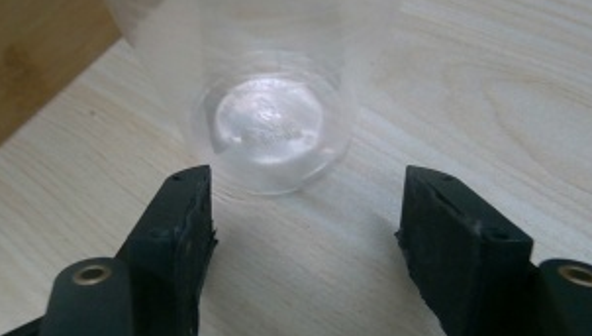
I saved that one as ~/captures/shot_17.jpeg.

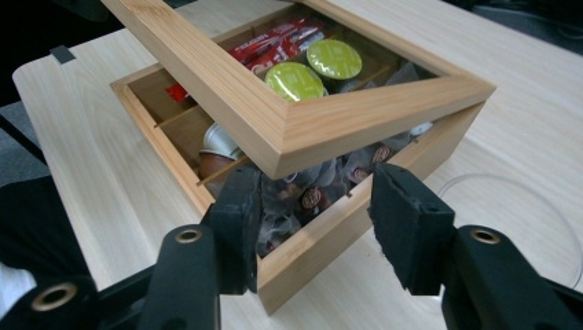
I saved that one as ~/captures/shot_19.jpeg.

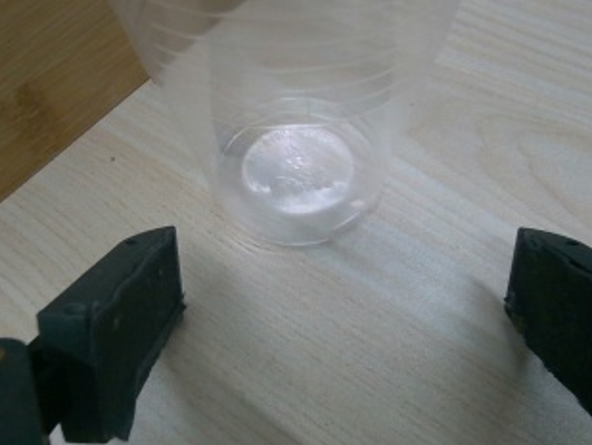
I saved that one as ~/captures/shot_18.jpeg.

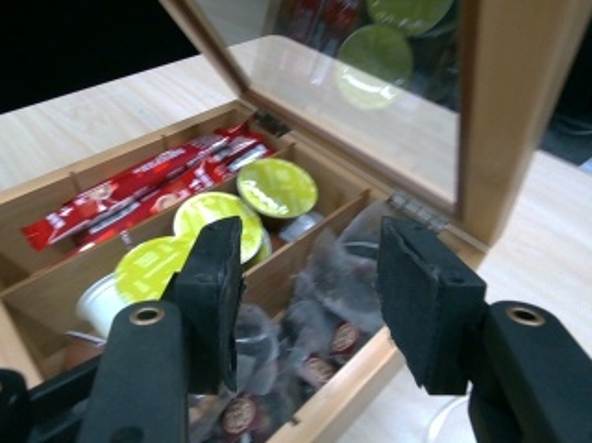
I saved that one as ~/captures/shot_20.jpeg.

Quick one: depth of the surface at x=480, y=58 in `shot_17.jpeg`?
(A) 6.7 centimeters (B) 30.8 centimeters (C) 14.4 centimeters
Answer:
C
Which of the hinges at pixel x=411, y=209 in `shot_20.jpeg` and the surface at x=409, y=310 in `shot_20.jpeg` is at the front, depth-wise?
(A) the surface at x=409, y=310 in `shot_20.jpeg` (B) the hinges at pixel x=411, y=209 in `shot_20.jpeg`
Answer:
A
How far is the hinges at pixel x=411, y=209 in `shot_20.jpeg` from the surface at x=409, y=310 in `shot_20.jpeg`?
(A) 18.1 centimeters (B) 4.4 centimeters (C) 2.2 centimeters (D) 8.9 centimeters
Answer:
A
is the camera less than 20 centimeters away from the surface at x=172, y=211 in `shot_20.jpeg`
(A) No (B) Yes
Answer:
A
